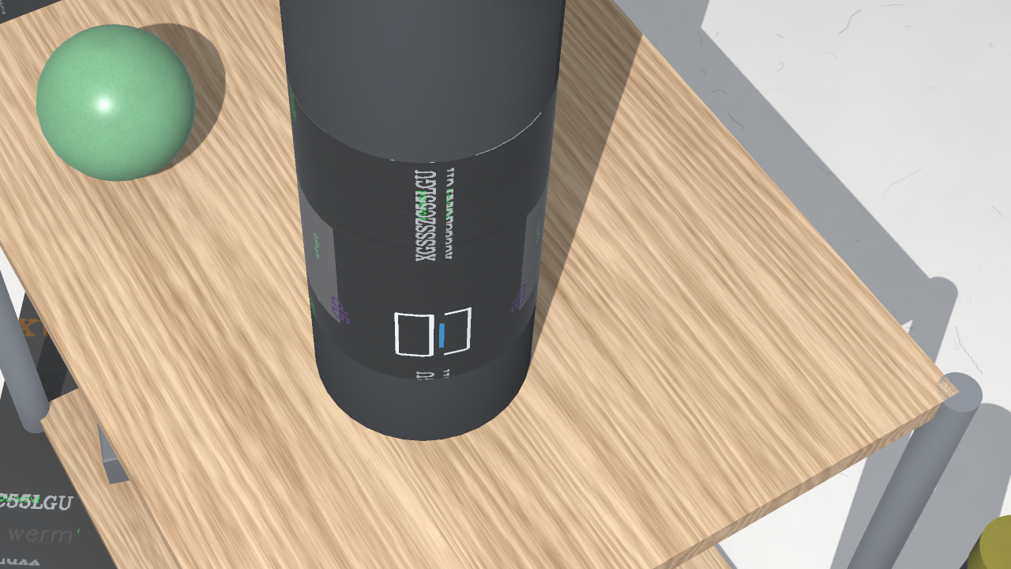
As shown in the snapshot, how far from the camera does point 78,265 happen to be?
0.60 metres

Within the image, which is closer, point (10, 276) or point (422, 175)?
point (422, 175)

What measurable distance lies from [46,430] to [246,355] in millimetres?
323

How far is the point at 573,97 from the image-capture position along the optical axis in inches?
25.77

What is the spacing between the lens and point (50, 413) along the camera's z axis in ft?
2.85

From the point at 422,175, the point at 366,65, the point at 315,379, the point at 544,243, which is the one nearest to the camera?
the point at 366,65

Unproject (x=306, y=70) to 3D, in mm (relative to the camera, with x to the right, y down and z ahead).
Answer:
(-52, -55, 433)

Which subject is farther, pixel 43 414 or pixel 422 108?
pixel 43 414

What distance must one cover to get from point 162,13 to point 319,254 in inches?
8.39

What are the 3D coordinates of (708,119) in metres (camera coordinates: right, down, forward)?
(0.079, -0.064, 0.651)

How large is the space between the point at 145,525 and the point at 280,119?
28.3cm

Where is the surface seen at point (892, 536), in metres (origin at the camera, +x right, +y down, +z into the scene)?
(0.154, 0.100, 0.661)

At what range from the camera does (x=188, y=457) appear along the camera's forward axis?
55.8cm

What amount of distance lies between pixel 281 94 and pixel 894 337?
0.25 metres

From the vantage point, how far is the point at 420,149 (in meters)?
0.44

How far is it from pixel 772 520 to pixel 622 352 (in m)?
0.31

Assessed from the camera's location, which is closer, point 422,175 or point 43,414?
point 422,175

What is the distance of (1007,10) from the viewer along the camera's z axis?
108.1cm

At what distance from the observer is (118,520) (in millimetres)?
837

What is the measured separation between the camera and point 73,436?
33.98 inches

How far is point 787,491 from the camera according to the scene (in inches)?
22.05

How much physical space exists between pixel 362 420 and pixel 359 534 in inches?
1.61

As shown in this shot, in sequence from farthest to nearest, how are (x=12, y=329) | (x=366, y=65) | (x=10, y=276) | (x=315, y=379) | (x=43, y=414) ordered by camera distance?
1. (x=10, y=276)
2. (x=43, y=414)
3. (x=12, y=329)
4. (x=315, y=379)
5. (x=366, y=65)
